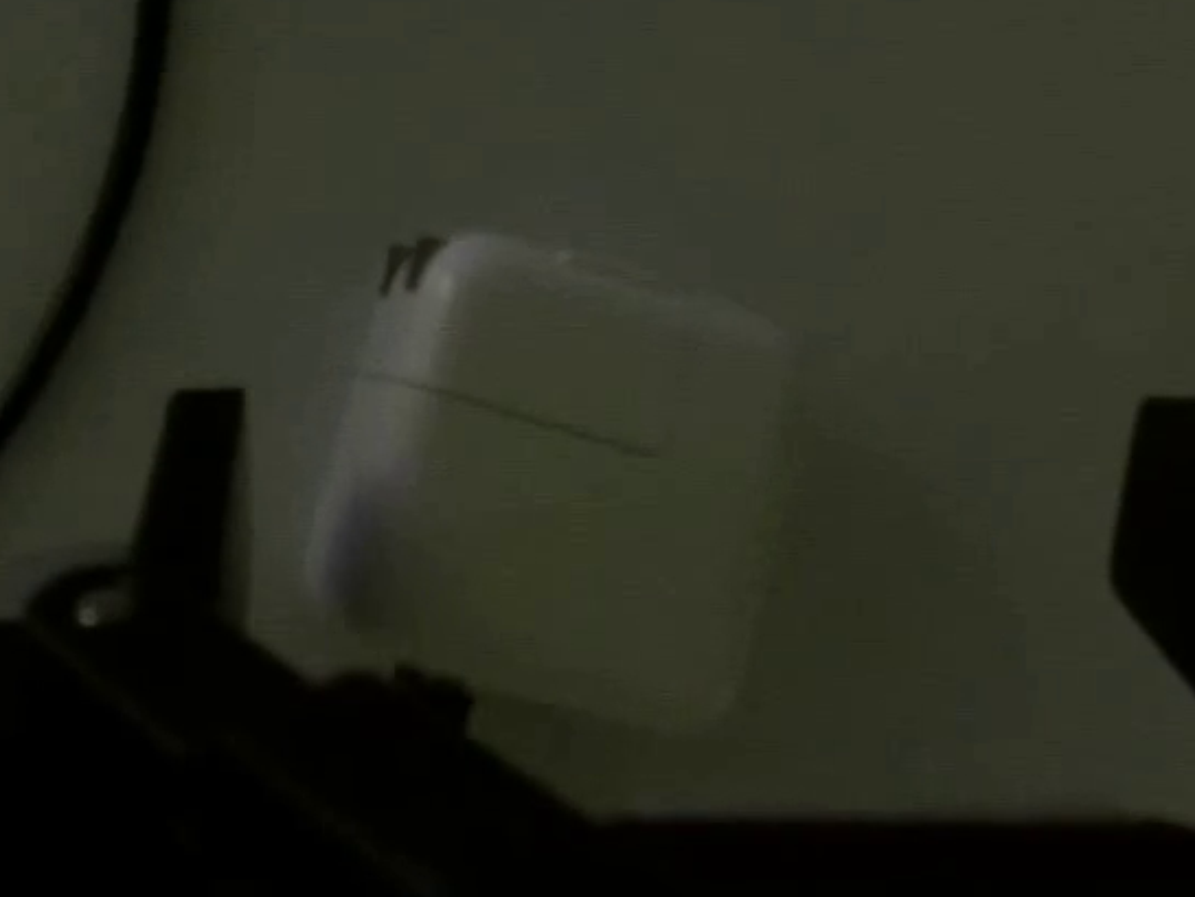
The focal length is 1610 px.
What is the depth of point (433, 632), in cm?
16.1
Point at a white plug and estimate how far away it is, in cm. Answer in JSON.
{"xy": [544, 503], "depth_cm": 16.2}
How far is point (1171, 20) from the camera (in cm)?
21.5
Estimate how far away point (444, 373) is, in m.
0.16
